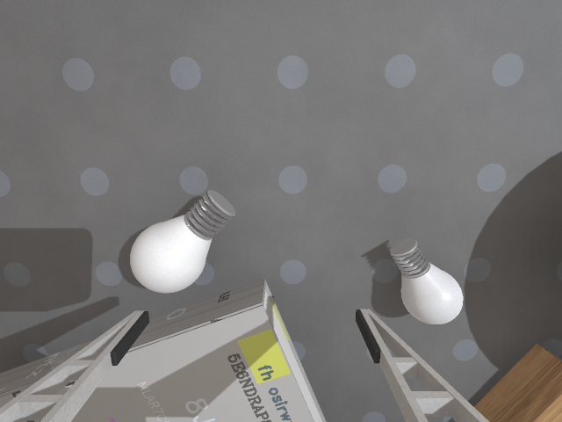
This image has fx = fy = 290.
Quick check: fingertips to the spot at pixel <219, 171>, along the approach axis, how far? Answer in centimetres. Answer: 5.1 cm
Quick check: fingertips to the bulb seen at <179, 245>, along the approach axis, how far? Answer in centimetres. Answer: 2.3 cm
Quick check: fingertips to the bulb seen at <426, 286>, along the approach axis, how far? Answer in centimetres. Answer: 2.8 cm
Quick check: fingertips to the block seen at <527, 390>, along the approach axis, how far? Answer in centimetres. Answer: 3.6 cm
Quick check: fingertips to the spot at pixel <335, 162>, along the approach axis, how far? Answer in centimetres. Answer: 5.1 cm
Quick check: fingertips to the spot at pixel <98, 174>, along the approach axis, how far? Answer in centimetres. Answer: 5.1 cm
